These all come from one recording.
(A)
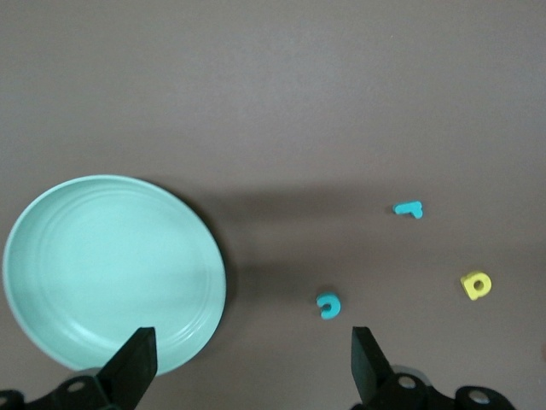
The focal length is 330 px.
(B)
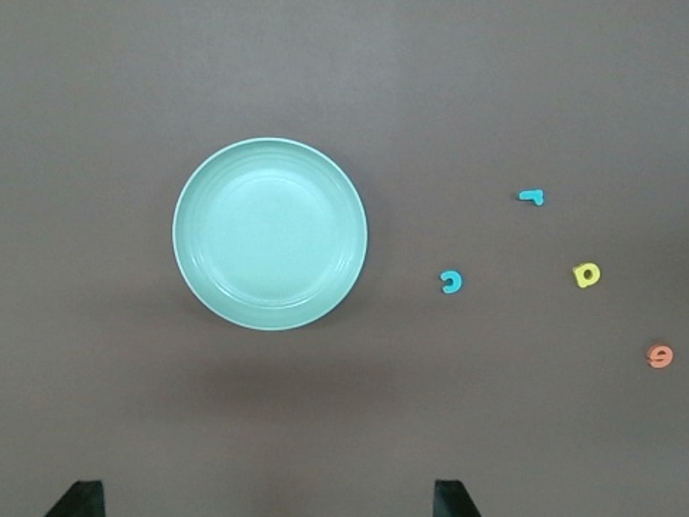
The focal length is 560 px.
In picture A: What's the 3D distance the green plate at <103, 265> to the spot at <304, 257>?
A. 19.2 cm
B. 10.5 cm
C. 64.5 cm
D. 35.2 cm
A

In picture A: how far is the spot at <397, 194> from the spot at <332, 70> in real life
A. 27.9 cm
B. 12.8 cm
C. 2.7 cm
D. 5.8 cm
B

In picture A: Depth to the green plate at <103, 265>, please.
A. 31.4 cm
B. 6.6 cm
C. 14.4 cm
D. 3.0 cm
A

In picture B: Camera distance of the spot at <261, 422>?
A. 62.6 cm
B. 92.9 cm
A

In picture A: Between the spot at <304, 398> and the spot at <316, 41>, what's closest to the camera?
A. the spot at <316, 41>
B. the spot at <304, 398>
A

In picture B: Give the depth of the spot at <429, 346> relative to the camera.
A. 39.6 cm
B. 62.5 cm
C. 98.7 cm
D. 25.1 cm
B

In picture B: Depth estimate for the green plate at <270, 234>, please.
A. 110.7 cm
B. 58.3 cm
B

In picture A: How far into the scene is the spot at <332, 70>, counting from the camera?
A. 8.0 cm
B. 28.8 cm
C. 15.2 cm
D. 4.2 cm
B

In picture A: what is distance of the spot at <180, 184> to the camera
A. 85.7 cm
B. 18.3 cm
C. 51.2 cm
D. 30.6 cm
D

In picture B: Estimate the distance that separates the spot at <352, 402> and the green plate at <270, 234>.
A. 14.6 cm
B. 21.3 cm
B

